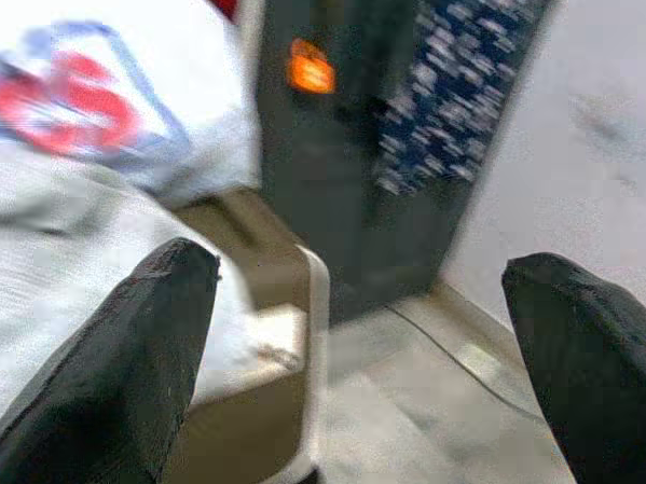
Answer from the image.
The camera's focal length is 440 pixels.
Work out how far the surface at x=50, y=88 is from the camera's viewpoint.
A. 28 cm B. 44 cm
A

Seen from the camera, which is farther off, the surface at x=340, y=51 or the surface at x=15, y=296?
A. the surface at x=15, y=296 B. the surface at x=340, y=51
B

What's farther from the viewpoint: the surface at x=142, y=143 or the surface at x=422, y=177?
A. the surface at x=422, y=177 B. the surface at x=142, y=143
A

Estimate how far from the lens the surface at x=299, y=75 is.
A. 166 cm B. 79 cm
B

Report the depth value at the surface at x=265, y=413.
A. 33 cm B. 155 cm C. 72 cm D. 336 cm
A

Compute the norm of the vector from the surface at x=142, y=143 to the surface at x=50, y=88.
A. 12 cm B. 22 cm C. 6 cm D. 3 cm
C

